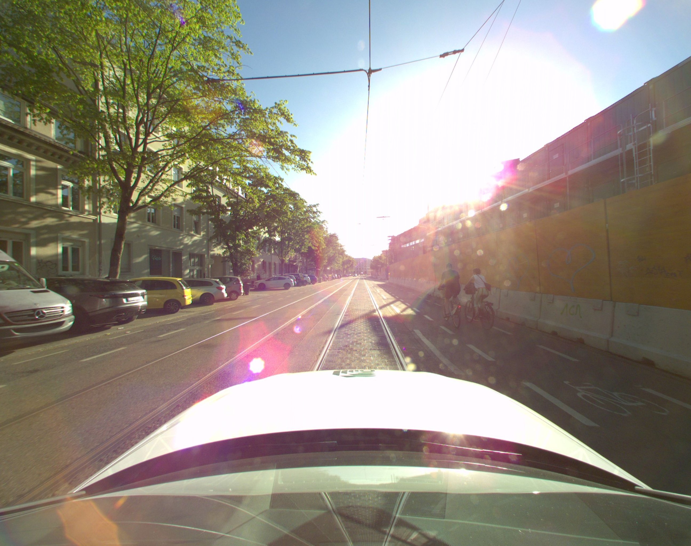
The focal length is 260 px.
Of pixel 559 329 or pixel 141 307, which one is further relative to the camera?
pixel 141 307

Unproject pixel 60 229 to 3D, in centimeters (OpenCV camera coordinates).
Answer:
(-1383, -196, 1235)

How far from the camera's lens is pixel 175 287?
1162 cm

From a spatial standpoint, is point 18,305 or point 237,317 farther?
point 237,317

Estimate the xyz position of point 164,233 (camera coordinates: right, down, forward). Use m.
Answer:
(-13.58, -2.69, 18.85)

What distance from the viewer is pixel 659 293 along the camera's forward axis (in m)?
4.29

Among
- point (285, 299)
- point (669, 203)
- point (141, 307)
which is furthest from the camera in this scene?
point (285, 299)

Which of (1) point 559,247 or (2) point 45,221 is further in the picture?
(2) point 45,221

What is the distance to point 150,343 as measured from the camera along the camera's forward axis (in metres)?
6.28

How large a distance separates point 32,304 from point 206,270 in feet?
62.6

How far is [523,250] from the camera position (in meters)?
7.78

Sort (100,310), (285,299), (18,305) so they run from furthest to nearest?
1. (285,299)
2. (100,310)
3. (18,305)

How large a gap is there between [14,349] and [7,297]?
1.49 m

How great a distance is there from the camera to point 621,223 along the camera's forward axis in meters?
4.84

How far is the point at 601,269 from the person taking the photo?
5319 mm

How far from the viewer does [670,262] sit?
411 cm

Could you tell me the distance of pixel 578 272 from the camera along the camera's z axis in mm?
5887

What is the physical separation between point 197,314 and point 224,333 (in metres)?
5.62

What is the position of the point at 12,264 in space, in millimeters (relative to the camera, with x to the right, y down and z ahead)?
(-8562, -167, 6554)

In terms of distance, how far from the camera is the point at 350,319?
856 centimetres

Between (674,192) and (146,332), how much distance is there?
1205 cm

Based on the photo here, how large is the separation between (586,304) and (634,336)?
44.3 inches

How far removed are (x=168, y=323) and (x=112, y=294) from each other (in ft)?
6.51
